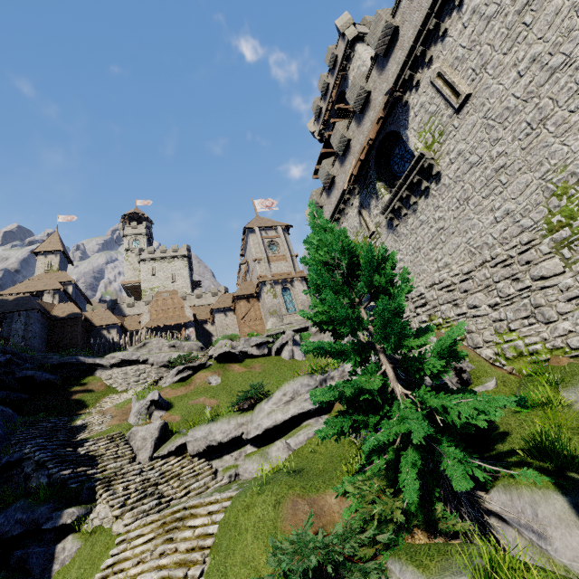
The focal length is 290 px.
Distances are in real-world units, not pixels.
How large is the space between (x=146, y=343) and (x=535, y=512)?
3019cm

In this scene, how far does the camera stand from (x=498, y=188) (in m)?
11.3

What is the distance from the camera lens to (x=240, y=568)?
589 cm

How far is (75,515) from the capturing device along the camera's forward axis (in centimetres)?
1020

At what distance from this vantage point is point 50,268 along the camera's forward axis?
146 feet

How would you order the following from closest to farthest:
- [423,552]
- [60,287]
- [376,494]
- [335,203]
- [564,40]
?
[423,552] → [376,494] → [564,40] → [335,203] → [60,287]

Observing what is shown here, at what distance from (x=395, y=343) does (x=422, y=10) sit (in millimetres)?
15925

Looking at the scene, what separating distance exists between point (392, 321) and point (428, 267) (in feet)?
35.7

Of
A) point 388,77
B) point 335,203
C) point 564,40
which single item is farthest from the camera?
point 335,203

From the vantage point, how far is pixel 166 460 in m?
13.2

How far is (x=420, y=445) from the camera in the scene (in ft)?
17.5

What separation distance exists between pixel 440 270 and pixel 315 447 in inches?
405

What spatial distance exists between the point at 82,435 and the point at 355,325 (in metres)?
17.6

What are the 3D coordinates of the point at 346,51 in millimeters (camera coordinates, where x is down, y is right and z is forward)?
(-22876, 5426, 27781)

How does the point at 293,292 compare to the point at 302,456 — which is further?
the point at 293,292

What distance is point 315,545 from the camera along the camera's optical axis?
488cm

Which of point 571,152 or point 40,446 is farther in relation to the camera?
point 40,446

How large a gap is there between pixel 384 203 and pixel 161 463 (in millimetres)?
17978

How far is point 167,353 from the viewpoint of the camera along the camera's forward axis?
2805 cm

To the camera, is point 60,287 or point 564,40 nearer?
point 564,40

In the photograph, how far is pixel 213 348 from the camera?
80.5 feet

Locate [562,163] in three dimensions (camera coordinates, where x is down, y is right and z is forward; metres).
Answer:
(-4.08, 8.82, 9.36)

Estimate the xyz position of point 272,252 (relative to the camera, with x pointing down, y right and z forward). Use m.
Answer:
(-5.07, -2.32, 40.09)
